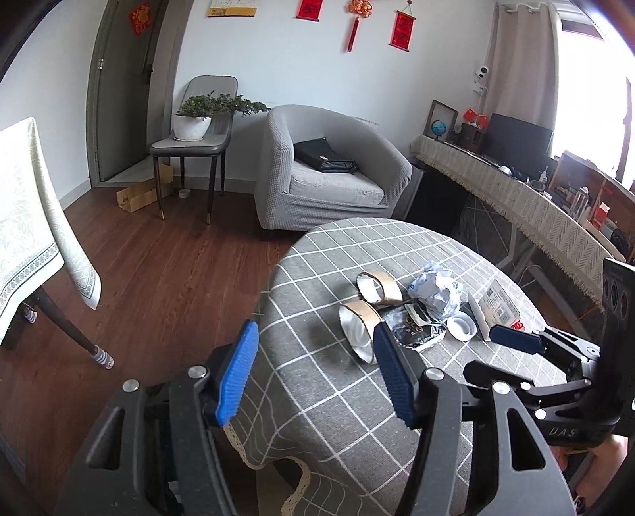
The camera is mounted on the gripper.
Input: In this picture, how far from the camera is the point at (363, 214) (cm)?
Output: 116.5 cm
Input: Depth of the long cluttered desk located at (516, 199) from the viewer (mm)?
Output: 754 mm
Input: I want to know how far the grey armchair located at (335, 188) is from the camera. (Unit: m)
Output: 1.045 m
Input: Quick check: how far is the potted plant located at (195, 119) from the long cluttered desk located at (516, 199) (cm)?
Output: 156.7 cm
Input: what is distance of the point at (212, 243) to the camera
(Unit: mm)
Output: 1116 mm
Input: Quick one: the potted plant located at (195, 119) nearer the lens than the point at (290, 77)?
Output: yes
